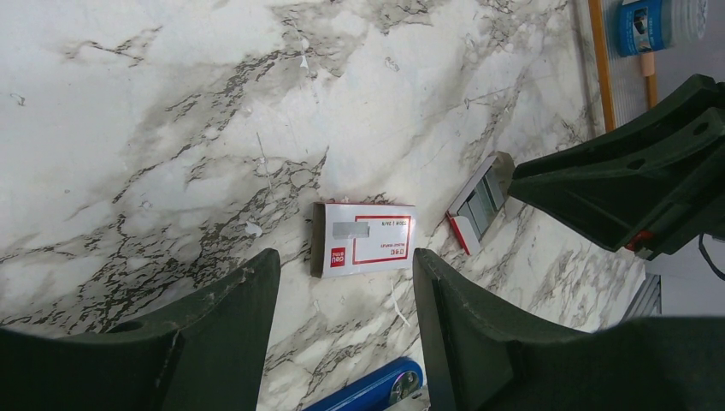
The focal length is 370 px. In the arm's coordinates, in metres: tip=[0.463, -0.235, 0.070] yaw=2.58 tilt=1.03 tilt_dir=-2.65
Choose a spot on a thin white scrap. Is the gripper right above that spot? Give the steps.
Thin white scrap: at (398, 312)
Where the gripper would land: (287, 244)
Error right in the image ≈ 0.084 m
Error up in the image ≈ -0.052 m
Image right, in the arm's axes = (cos(yaw), sin(yaw)) = (cos(2.58), sin(2.58)) = (-0.846, 0.533)
Image up, in the arm's axes = (-sin(yaw), cos(yaw)) = (-0.533, -0.846)
Move = error right × image right + error up × image up = 0.084 × (-0.846, 0.533) + (-0.052) × (-0.533, -0.846) = (-0.043, 0.089) m
Goal = tip + move = (0.463, -0.235) + (-0.043, 0.089) = (0.420, -0.146) m
Distance to move = √((-0.043)² + 0.089²) = 0.099 m
Lined up (within 0.02 m)? 0.099 ≥ 0.02, so no
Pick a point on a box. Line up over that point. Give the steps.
Box: at (363, 233)
Where the gripper would land: (287, 244)
Error right in the image ≈ 0.041 m
Error up in the image ≈ 0.004 m
Image right, in the arm's axes = (cos(yaw), sin(yaw)) = (cos(2.58), sin(2.58)) = (-0.846, 0.533)
Image up, in the arm's axes = (-sin(yaw), cos(yaw)) = (-0.533, -0.846)
Move = error right × image right + error up × image up = 0.041 × (-0.846, 0.533) + 0.004 × (-0.533, -0.846) = (-0.037, 0.018) m
Goal = tip + move = (0.463, -0.235) + (-0.037, 0.018) = (0.426, -0.217) m
Distance to move = √((-0.037)² + 0.018²) = 0.041 m
Lined up already (within 0.02 m)? 0.041 ≥ 0.02, so no
